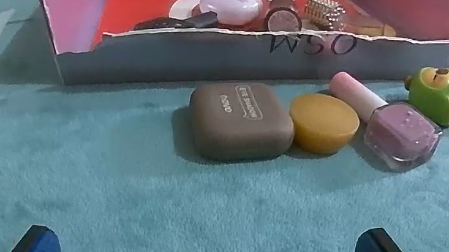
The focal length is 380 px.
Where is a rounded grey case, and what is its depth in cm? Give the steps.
Location: (241, 122)
Endpoints: (190, 125), (290, 118)
Size in pixels = √((290 − 190)² + (125 − 118)²) = 100 px
Actual size ≈ 4.9 cm
Distance from the camera = focal length × actual size ÷ size in pixels = 380 × 4.9 ÷ 100 = 18.6 cm
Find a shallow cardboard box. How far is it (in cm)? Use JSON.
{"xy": [258, 57], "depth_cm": 22.2}
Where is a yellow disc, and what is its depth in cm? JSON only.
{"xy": [325, 122], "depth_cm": 18.3}
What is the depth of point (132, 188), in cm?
16.3
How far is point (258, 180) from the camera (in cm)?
17.1
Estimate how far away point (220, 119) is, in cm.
17.6
